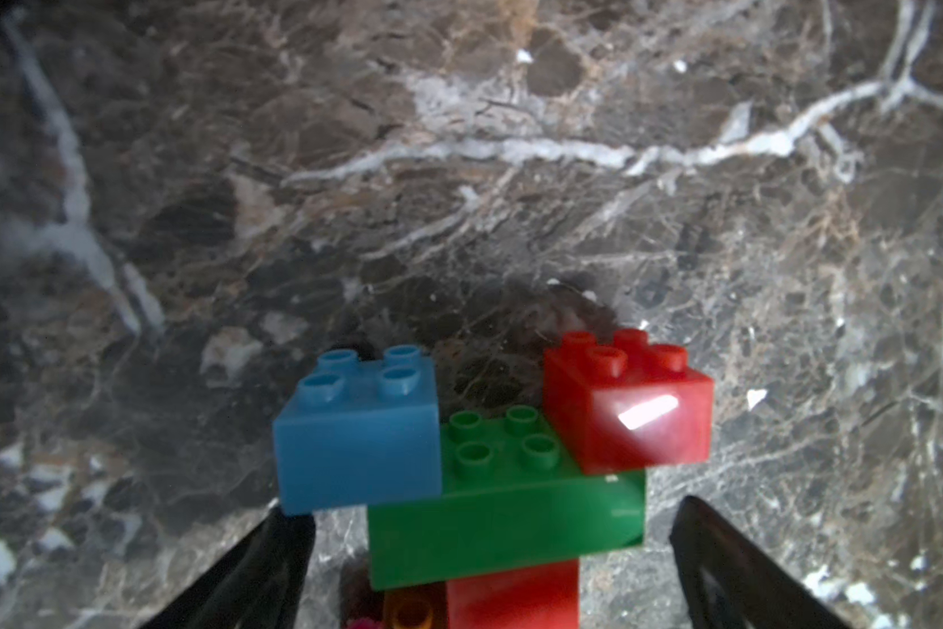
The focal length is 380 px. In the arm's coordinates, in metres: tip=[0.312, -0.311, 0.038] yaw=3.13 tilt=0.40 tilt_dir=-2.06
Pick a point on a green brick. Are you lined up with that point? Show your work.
Green brick: pixel (519, 512)
Where the gripper would land: (485, 513)
Gap right in the image ≈ 0.005 m
Gap up in the image ≈ 0.009 m
Image right, in the arm's axes = (cos(yaw), sin(yaw)) = (cos(3.13), sin(3.13)) = (-1.000, 0.012)
Image up, in the arm's axes = (-sin(yaw), cos(yaw)) = (-0.012, -1.000)
Move = gap right × image right + gap up × image up = 0.005 × (-1.000, 0.012) + 0.009 × (-0.012, -1.000) = (-0.005, -0.009) m
Goal = tip + move = (0.312, -0.311) + (-0.005, -0.009) = (0.307, -0.320) m
Length of the move = √((-0.005)² + (-0.009)²) = 0.010 m
Lined up (within 0.02 m)? 0.010 < 0.02, so yes
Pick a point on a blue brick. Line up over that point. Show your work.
Blue brick: pixel (356, 434)
Where the gripper would land: (485, 513)
Gap right in the image ≈ -0.027 m
Gap up in the image ≈ 0.029 m
Image right, in the arm's axes = (cos(yaw), sin(yaw)) = (cos(3.13), sin(3.13)) = (-1.000, 0.012)
Image up, in the arm's axes = (-sin(yaw), cos(yaw)) = (-0.012, -1.000)
Move = gap right × image right + gap up × image up = -0.027 × (-1.000, 0.012) + 0.029 × (-0.012, -1.000) = (0.027, -0.029) m
Goal = tip + move = (0.312, -0.311) + (0.027, -0.029) = (0.339, -0.340) m
Length of the move = √(0.027² + (-0.029)²) = 0.040 m
Already lined up (within 0.02 m)? 0.040 ≥ 0.02, so no
